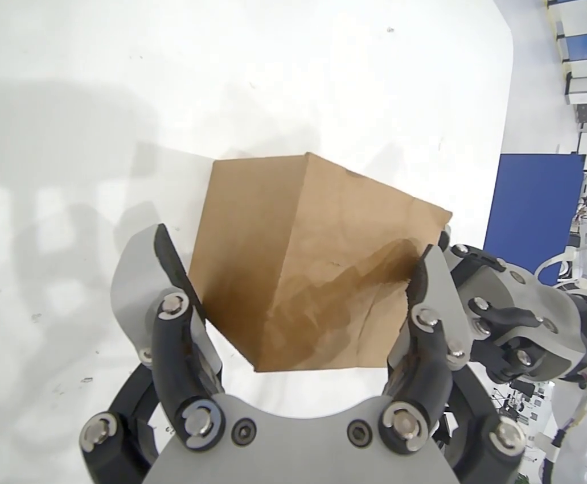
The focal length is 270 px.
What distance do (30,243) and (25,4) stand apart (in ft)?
0.29

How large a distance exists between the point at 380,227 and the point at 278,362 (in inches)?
2.69

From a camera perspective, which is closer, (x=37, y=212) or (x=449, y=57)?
(x=37, y=212)

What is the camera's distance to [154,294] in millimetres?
84

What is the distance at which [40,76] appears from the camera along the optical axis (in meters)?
0.10

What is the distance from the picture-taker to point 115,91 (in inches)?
4.54

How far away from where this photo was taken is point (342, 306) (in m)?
0.11

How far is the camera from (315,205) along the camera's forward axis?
3.90 inches

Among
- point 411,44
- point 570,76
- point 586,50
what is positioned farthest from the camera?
point 570,76

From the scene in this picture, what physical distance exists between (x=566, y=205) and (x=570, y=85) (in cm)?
535.4

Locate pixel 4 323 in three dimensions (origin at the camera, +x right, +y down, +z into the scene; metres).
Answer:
(-0.118, 0.033, 0.105)

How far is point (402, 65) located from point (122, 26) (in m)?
0.23

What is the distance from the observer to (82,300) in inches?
4.83

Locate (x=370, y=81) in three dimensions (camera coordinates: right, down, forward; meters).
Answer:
(0.065, -0.135, 0.224)

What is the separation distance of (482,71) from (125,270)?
513mm

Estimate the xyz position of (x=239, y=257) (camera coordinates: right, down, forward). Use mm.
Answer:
(-22, 6, 112)

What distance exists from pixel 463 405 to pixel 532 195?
1455 millimetres

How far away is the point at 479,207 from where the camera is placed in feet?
1.61

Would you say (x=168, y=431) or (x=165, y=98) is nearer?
(x=165, y=98)

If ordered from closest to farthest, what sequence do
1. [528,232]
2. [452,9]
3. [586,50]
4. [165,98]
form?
1. [165,98]
2. [452,9]
3. [528,232]
4. [586,50]

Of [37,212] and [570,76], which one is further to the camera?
[570,76]

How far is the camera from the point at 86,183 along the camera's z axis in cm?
11.6

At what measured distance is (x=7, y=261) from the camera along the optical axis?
0.10 meters
